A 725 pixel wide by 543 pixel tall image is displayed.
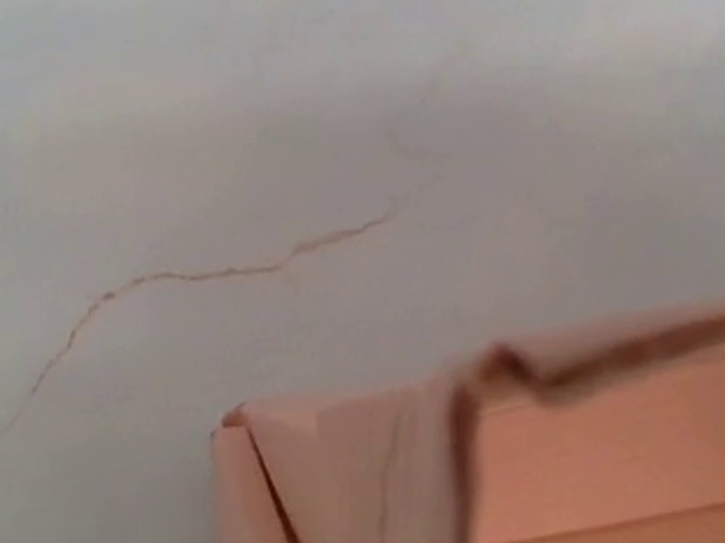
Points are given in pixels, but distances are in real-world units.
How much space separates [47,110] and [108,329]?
0.061 metres

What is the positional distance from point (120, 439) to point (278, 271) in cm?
5.3

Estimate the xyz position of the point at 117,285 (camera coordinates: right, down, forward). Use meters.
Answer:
(-0.053, 0.003, 0.202)

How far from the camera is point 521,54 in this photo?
0.875ft

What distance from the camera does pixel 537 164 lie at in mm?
246

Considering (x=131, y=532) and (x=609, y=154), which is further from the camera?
(x=609, y=154)

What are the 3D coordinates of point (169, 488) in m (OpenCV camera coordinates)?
(-0.038, 0.043, 0.181)

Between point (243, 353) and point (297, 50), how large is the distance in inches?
3.61

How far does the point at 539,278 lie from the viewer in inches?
8.90

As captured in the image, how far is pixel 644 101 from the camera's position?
267 mm

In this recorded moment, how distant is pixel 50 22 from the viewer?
0.237 metres

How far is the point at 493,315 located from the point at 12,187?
0.373 feet

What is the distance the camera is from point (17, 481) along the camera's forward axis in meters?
0.176

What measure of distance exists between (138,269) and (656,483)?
12.3 centimetres

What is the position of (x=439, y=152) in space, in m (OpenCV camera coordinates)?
(0.020, -0.031, 0.241)

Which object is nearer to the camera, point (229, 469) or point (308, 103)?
point (229, 469)

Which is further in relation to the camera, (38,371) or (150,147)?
(150,147)

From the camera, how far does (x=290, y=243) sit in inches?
8.53

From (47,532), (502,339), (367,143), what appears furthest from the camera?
(367,143)

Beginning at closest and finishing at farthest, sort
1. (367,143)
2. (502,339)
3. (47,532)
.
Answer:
(47,532) < (502,339) < (367,143)

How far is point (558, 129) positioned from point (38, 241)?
139mm

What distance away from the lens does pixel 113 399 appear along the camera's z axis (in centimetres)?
18.8

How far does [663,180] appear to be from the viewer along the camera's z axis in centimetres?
25.3
